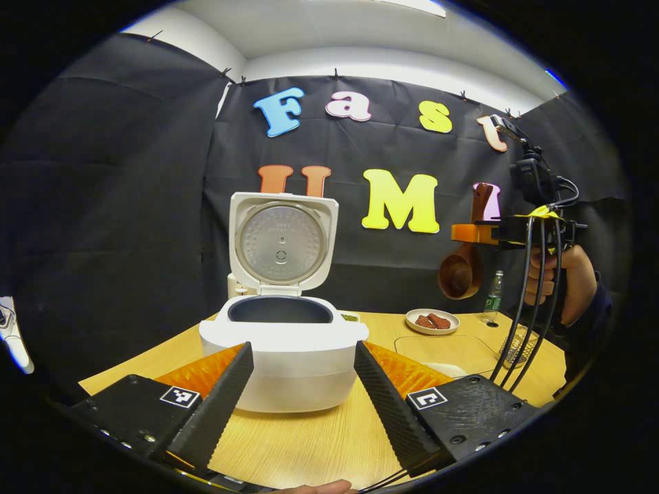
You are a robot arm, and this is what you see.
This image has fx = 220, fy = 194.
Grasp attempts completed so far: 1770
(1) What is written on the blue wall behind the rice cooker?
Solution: The wall covering is black rather than blue, and its colourful letters spell "Fast UMI".
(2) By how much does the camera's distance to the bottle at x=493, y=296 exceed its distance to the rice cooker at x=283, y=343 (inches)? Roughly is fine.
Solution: roughly 14 inches
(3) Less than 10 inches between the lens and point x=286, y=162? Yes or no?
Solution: no
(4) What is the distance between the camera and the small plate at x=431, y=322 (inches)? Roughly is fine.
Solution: roughly 24 inches
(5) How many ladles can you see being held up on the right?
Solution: There is one ladle held up on the right.
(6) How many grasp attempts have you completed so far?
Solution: I have completed 1770 grasp attempts so far.
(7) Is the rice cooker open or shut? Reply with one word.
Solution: Open
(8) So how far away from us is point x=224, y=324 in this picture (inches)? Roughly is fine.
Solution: roughly 9 inches
